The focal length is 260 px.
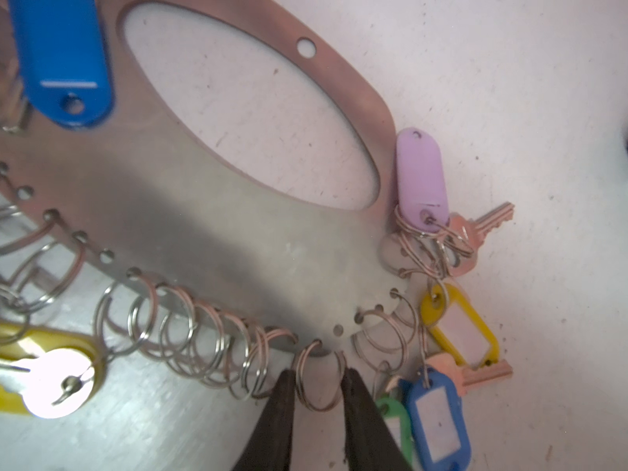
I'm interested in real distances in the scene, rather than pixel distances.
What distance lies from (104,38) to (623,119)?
28.7 cm

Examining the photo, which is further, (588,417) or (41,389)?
(588,417)

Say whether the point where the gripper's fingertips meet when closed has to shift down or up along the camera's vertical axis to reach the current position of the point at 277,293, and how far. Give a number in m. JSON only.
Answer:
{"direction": "up", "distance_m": 0.029}

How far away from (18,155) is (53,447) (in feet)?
0.278

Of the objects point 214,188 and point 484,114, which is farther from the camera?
point 484,114

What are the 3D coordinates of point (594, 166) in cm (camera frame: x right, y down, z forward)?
(17.0, -3.9, 16.0)

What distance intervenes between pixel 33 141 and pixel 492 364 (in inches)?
7.77

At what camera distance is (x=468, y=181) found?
13.3 cm

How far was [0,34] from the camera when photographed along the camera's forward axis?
8.5 centimetres

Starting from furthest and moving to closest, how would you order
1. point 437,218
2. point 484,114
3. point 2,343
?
point 484,114 → point 437,218 → point 2,343

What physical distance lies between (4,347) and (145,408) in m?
0.043

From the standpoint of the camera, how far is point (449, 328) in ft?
0.400

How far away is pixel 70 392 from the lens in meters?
0.082

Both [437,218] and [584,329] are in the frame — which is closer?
[437,218]

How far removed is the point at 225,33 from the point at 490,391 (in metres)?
0.190

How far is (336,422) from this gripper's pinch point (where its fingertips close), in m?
0.024

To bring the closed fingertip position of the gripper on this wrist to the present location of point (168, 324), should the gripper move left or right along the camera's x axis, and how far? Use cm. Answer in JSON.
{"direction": "left", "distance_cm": 4.9}

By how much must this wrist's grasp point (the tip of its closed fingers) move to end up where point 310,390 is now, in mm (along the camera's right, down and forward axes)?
(-1, 6, 8)

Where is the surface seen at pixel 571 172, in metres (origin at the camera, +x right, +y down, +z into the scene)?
(0.151, -0.034, 0.154)

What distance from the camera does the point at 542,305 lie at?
0.139 metres

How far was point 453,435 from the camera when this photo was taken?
0.374 feet

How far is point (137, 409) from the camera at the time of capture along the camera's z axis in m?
0.088

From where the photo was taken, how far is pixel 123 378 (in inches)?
3.45

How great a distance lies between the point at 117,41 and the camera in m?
0.095

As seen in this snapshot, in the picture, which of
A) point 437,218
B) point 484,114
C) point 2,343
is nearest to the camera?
point 2,343

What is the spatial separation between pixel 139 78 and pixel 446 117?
0.443ft

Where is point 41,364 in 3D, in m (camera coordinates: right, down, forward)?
(-0.083, 0.037, 0.081)
